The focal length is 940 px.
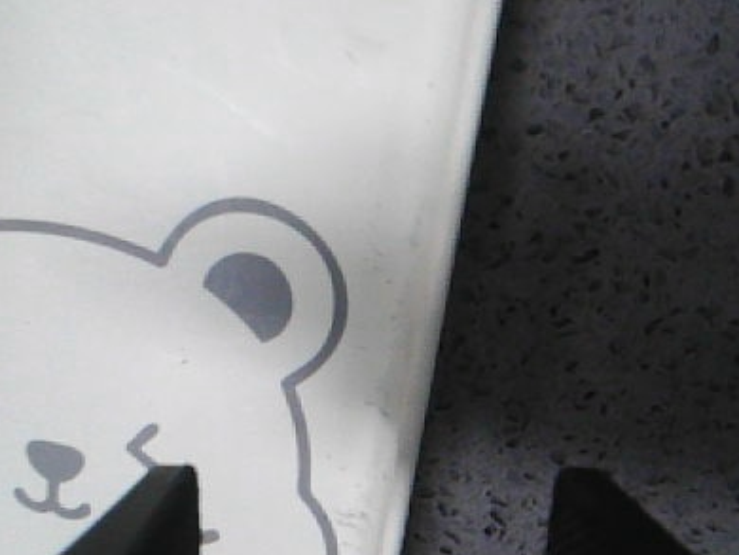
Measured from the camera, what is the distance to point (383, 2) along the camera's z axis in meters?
0.15

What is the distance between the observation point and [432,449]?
17.3cm

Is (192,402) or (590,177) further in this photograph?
(192,402)

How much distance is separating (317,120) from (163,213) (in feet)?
0.11

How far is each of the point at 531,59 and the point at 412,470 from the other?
0.07 m

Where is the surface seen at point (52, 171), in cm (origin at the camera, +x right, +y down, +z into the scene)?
(-5.8, -1.9, 17.5)

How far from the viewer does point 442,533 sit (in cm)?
17.7

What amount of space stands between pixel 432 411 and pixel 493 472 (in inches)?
0.62

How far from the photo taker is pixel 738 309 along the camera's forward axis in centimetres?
15.7

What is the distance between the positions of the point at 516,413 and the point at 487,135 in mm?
50

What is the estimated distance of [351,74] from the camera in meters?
0.16

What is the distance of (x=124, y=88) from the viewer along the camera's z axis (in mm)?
169

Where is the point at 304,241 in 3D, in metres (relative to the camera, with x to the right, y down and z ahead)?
(-0.012, -0.006, 0.168)

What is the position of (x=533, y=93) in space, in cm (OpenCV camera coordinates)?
(2.7, -3.0, 15.4)

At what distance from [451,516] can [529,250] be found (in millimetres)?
53

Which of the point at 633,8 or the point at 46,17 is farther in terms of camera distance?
the point at 46,17

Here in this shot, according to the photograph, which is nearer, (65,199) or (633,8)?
(633,8)

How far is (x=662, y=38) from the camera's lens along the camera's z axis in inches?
5.84

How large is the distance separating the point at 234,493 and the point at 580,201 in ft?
0.28

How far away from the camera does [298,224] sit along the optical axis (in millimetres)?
167

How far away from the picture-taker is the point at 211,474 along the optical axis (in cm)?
18.2
